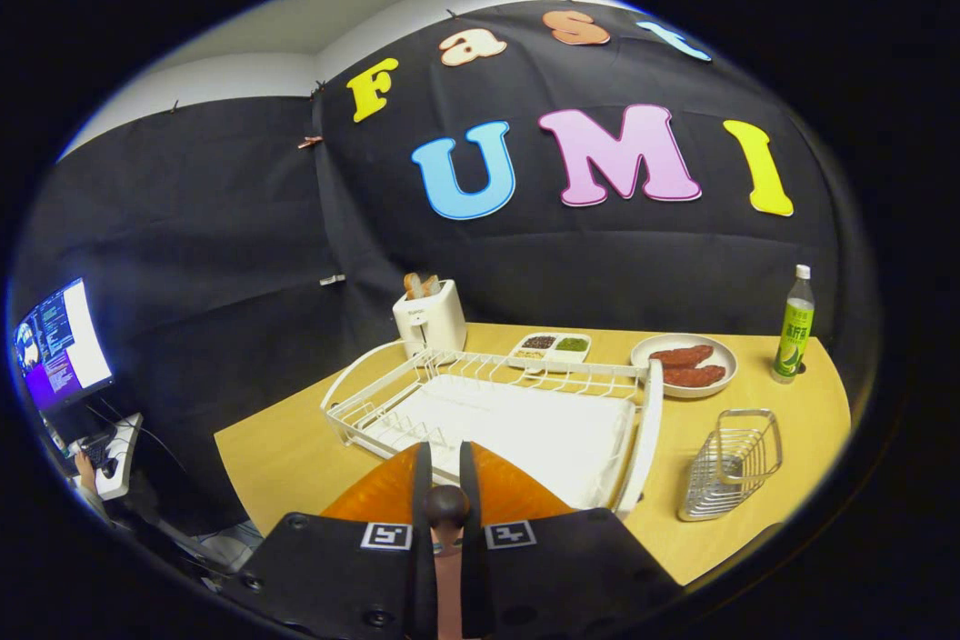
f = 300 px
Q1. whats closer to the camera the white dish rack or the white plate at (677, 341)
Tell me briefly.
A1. The white dish rack, by the look of it.

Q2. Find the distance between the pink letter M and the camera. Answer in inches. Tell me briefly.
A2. It's 17.2 inches away.

